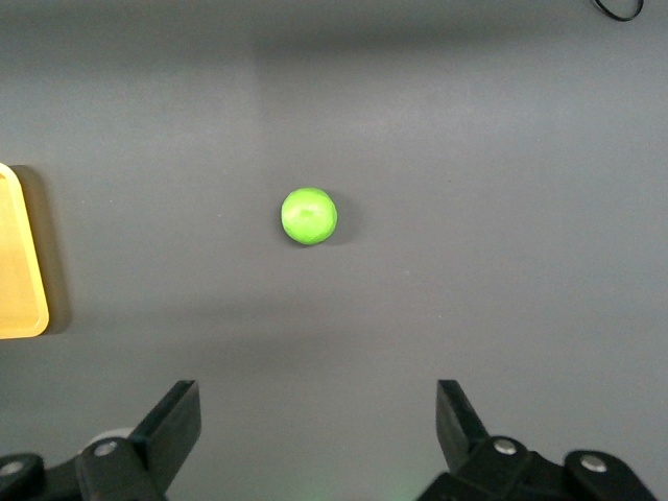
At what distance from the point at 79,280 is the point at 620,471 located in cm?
71.1

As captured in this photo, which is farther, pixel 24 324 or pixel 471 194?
pixel 24 324

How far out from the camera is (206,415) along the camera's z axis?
0.667 meters

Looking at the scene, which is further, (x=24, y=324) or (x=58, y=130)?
(x=24, y=324)

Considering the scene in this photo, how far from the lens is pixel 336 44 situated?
1.812 ft

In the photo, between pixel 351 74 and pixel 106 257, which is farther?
pixel 106 257

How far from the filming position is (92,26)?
55.6 cm

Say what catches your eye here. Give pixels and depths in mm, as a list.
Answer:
- apple (309,216): 528 mm

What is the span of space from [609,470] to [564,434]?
2.265ft

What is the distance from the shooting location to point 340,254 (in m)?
0.608

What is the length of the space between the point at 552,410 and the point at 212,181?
2.119ft

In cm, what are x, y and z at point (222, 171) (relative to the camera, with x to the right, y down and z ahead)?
(-16.6, -11.8, 58.9)

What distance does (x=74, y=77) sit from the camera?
1.869 ft

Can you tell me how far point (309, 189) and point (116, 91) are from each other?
316mm

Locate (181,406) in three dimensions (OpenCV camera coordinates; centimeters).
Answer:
(-5.2, 5.2, 13.4)

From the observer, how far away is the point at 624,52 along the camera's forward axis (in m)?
0.544

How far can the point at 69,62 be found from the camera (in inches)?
22.28

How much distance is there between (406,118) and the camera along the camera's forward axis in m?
0.568
